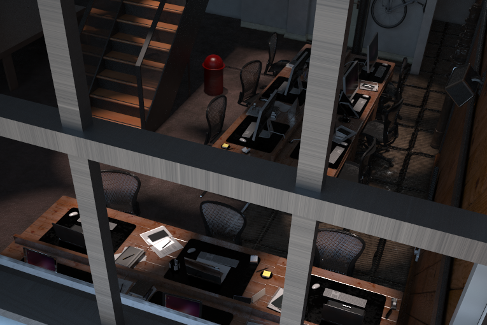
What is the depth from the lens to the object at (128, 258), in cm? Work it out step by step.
Opposite edges: (115, 262), (144, 251)
True size across the view ≈ 33.2 cm
Apparent size = √((144 − 115)² + (262 − 251)²) = 31 px
Focal length ≈ 560 px
Distance = focal length × true size / apparent size = 560 × 33.2 / 31 = 599.7 cm
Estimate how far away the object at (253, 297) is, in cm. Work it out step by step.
Opposite edges: (233, 298), (265, 291)
True size across the view ≈ 32.6 cm
Apparent size = √((265 − 233)² + (298 − 291)²) = 33 px
Distance = focal length × true size / apparent size = 560 × 32.6 / 33 = 553.2 cm
